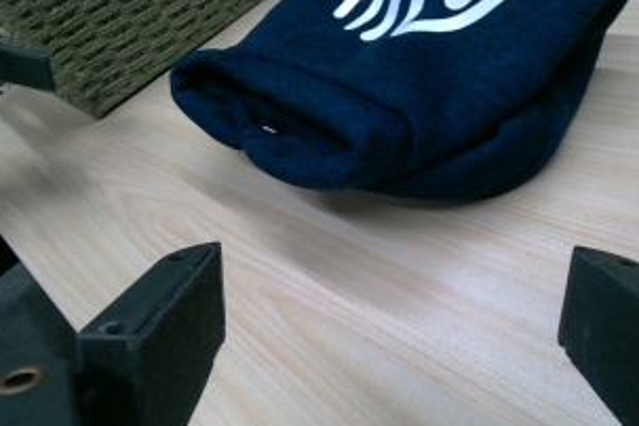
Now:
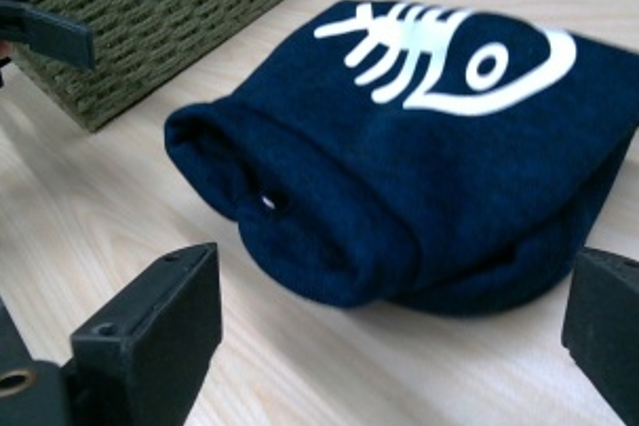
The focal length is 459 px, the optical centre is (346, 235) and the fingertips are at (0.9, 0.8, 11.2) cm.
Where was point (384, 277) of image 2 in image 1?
[379, 143]
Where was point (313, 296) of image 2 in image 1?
[315, 181]
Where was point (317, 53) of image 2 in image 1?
[308, 10]
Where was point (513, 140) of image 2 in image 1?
[490, 41]
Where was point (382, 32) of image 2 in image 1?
out of view
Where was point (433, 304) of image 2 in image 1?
[427, 184]
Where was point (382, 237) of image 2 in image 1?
[375, 117]
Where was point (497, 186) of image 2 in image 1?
[478, 78]
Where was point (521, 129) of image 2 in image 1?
[497, 30]
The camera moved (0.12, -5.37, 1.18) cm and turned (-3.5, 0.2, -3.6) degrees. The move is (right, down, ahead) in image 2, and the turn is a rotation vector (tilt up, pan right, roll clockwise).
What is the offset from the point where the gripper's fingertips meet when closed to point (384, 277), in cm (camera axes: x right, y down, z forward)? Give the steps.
In image 1: (379, 143)
Lens distortion: small
Corrected for the turn = (379, 143) rotated by (3.5, -0.2, 3.6) degrees = (385, 116)
Parallax in y = 116 - 277 = -161 px
Pixels from centre = 116 - 235 = -119 px
Depth = (focal length * move down - pixels from centre * move ahead) / parallax = (459 * (-5.37) - (-119) * 1.18) / (-161) = (-2464.83 - (-140.42)) / (-161) = -2324.41 / (-161) = 14.4 cm
Right of the camera = (x - centre x) * depth / focal length = (384 - 346) * 14.4 / 459 = 1.2 cm
Down from the camera = (y - centre y) * depth / focal length = (277 - 235) * 14.4 / 459 = 1.3 cm
Offset = (right, down, depth) - fingertips = (1.2, 1.3, 14.4) - (0.9, 0.8, 11.2) = (0.3, 0.5, 3.2) cm
Is that point where the fingertips would close? no
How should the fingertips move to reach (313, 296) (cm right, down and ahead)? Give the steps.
In image 1: (315, 181)
Lens distortion: small
Corrected for the turn = (315, 181) rotated by (3.5, -0.2, 3.6) degrees = (317, 150)
Parallax in y = 150 - 296 = -146 px
Pixels from centre = 150 - 235 = -85 px
Depth = (focal length * move down - pixels from centre * move ahead) / parallax = (459 * (-5.37) - (-85) * 1.18) / (-146) = (-2464.83 - (-100.3)) / (-146) = -2364.53 / (-146) = 16.2 cm
Right of the camera = (x - centre x) * depth / focal length = (313 - 346) * 16.2 / 459 = -1.2 cm
Down from the camera = (y - centre y) * depth / focal length = (296 - 235) * 16.2 / 459 = 2.2 cm
Offset = (right, down, depth) - fingertips = (-1.2, 2.2, 16.2) - (0.9, 0.8, 11.2) = (-2.1, 1.4, 5.0) cm
Is that point where the fingertips would close? no
